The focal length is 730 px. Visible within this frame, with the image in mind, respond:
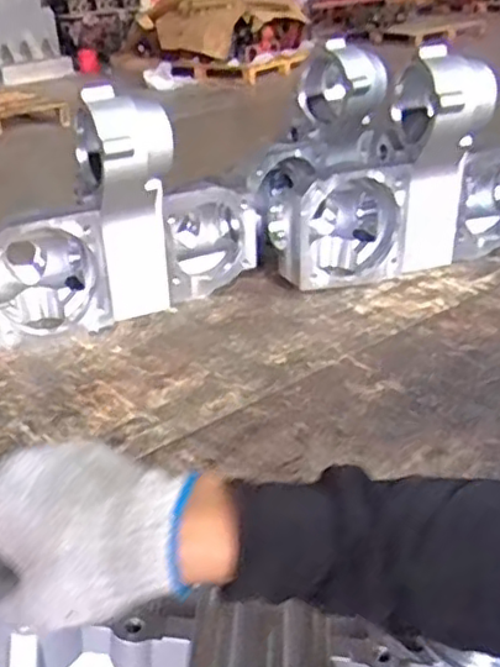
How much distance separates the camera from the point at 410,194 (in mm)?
1326

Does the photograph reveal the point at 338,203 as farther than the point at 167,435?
Yes

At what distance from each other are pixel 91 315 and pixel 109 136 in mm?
276

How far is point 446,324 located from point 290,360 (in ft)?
0.883

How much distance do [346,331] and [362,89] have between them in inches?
21.78

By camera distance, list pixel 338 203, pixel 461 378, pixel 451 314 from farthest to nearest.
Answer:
1. pixel 338 203
2. pixel 451 314
3. pixel 461 378

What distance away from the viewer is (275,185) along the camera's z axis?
1.556m

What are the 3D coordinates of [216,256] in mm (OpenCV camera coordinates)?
(-62, -136, 1345)

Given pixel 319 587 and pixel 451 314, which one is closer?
pixel 319 587

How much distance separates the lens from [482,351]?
1.061 meters

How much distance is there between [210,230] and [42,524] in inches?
43.06

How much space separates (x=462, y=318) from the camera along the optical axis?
117.2 cm

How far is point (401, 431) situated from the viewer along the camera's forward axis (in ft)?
2.868

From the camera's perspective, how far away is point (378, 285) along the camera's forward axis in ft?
4.227

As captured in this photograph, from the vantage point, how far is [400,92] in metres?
1.317

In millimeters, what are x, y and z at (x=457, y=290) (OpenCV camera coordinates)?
(349, -68, 1284)

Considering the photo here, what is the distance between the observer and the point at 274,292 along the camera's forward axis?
133.0 cm

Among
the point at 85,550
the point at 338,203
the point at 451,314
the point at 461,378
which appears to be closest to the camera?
the point at 85,550

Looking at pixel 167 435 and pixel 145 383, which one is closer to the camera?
pixel 167 435

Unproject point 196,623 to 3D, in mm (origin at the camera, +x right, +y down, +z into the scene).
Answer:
(-31, 172, 412)

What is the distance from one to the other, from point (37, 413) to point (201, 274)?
0.439 meters

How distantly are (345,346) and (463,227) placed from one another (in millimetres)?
473

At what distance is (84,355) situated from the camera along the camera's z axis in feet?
3.638
